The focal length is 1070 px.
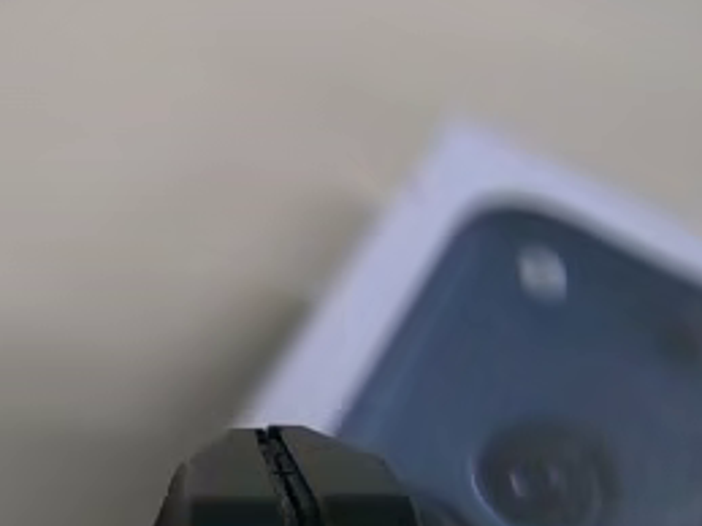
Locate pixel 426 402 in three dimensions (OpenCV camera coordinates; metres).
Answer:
(0.008, 0.016, 0.125)

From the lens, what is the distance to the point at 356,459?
0.082 m

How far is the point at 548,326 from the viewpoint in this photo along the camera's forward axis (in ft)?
0.441

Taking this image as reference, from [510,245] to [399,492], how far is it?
6.7cm

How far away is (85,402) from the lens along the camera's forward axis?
132 mm

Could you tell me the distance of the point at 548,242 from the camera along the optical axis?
0.141 m

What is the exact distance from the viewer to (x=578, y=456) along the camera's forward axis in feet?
0.403

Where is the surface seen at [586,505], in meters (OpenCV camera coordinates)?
(0.025, 0.026, 0.118)

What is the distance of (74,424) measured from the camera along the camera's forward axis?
0.426ft

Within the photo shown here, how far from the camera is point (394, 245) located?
0.141m

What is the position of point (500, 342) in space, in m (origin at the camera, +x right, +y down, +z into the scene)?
(0.017, 0.010, 0.132)

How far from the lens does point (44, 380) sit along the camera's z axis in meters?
0.134

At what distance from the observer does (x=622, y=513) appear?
11.8 centimetres
